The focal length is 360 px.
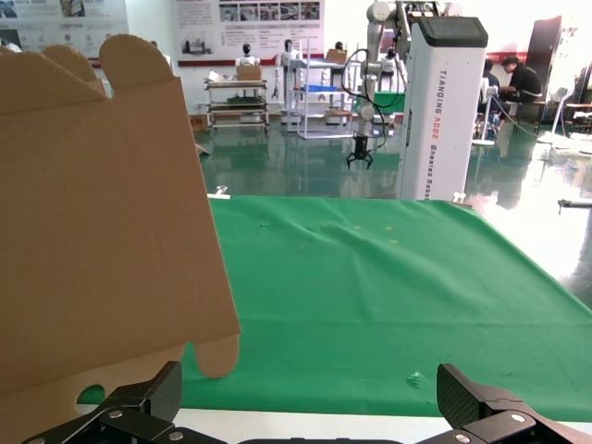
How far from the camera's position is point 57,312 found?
0.323 metres

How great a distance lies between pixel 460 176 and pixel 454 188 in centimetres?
6.5

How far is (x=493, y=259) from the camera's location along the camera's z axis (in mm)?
600

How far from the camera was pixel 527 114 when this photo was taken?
4.726 meters

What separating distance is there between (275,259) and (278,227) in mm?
125

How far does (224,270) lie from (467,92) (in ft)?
5.677

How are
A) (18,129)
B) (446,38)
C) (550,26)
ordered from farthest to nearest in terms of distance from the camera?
(550,26)
(446,38)
(18,129)

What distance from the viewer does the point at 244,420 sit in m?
0.308

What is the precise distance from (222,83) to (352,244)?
4.649 meters

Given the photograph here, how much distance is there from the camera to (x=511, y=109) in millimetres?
4807

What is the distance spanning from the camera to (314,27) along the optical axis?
5.095 m

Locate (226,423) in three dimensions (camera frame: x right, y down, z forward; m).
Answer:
(-0.061, 0.169, 0.305)

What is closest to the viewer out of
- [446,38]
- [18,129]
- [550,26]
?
[18,129]

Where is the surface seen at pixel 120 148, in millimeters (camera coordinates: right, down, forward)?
(-145, -62, 294)

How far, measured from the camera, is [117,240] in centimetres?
31.6

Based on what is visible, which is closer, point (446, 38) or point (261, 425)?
point (261, 425)

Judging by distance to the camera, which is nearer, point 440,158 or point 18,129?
point 18,129

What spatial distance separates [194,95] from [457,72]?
177.15 inches

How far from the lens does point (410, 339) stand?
0.415 meters

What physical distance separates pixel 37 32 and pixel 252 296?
5.989 metres

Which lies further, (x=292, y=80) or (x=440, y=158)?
(x=292, y=80)

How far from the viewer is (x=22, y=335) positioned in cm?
32.0

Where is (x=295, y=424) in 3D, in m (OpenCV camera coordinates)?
(-0.002, 0.170, 0.305)
